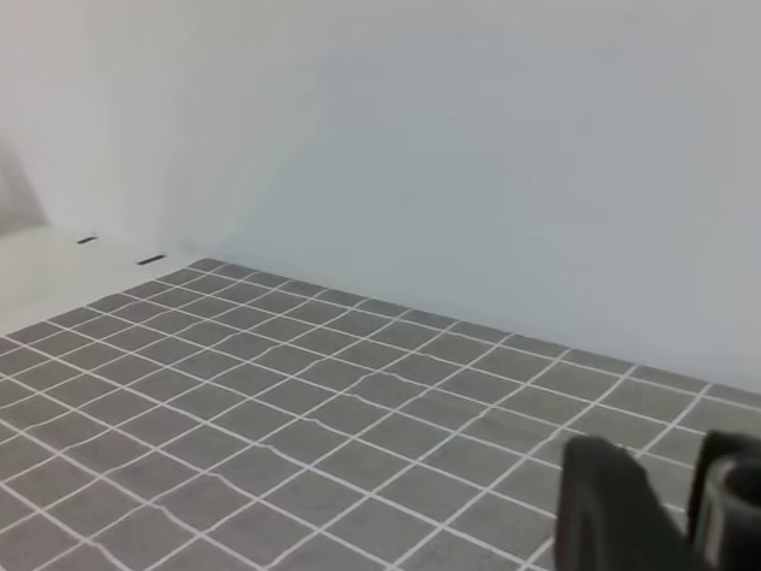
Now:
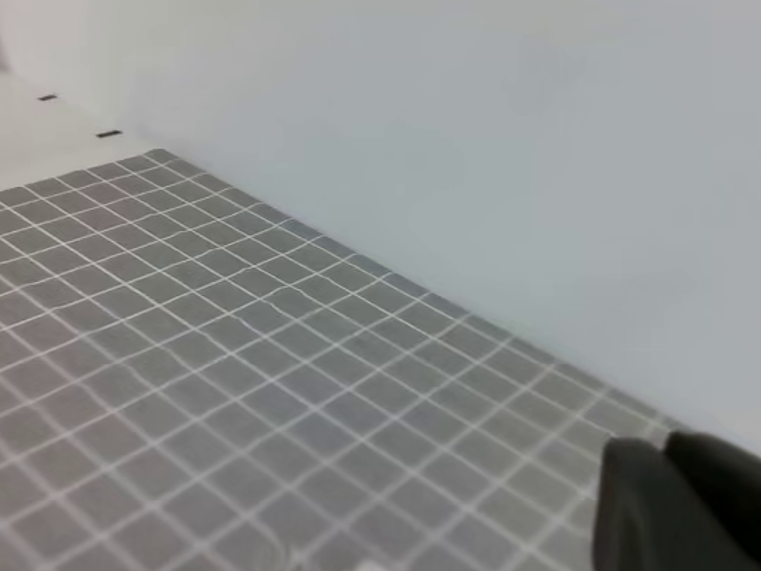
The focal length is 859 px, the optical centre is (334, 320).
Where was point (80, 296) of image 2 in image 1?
[102, 427]
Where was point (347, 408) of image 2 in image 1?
[488, 512]
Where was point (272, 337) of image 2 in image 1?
[362, 434]
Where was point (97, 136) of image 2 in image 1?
[138, 264]
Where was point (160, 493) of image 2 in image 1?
out of view
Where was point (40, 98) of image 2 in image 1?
[78, 242]
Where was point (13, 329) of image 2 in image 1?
[10, 480]
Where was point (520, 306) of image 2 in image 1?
[708, 334]
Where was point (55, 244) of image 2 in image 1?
[77, 373]
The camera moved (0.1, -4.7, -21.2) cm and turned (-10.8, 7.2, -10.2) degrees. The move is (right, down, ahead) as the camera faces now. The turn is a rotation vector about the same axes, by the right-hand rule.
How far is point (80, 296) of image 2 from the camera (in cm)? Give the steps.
In image 1: (102, 427)
Lens distortion: small
Corrected for the turn = (102, 427) rotated by (10.8, -7.2, 10.2) degrees = (-19, 212)
Disparity in x = -19 - 80 = -99 px
Pixels from centre = -19 - 334 = -353 px
Depth = (focal length * move right - pixels from centre * move ahead) / disparity = (859 * 0.1 - (-353) * (-21.2)) / (-99) = (85.9 - 7483.6) / (-99) = -7397.7 / (-99) = 74.7 cm
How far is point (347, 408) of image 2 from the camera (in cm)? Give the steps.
In image 1: (488, 512)
Lens distortion: small
Corrected for the turn = (488, 512) rotated by (10.8, -7.2, 10.2) degrees = (355, 360)
Disparity in y = 360 - 408 = -48 px
Pixels from centre = 360 - 320 = 40 px
Depth = (focal length * move down - pixels from centre * move ahead) / disparity = (859 * (-4.7) - 40 * (-21.2)) / (-48) = (-4037.3 - (-848)) / (-48) = -3189.3 / (-48) = 66.4 cm
